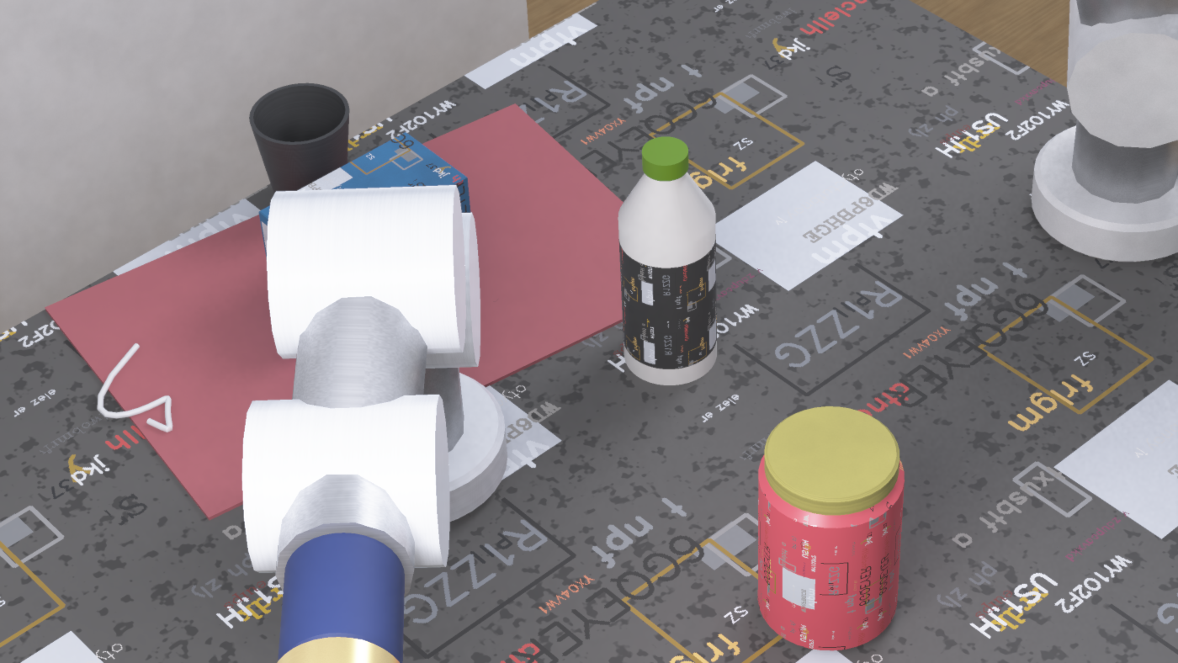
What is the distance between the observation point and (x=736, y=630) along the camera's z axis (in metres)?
1.596

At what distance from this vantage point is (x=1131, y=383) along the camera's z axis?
5.718 ft

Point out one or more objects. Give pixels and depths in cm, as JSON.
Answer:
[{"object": "cup", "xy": [300, 134], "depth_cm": 191.0}]

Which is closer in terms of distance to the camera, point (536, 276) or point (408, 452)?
point (408, 452)

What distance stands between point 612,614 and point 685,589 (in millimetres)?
49

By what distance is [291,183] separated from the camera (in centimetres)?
186.9

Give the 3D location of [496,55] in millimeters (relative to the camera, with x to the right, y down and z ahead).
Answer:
(-91, -273, 2555)

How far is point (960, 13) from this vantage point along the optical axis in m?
3.334

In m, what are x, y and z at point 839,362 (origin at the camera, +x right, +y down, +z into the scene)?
(0.171, 0.021, 1.770)

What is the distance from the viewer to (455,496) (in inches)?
65.07

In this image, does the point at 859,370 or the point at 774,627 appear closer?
the point at 774,627

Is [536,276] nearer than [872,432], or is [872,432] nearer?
[872,432]

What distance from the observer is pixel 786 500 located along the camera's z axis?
150.6 centimetres

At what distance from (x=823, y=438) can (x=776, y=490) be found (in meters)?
0.044

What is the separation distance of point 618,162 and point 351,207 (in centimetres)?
51.7

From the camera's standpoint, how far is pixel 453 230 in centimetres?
143.9

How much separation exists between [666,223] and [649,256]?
2.7 centimetres

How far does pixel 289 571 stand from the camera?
1.353m
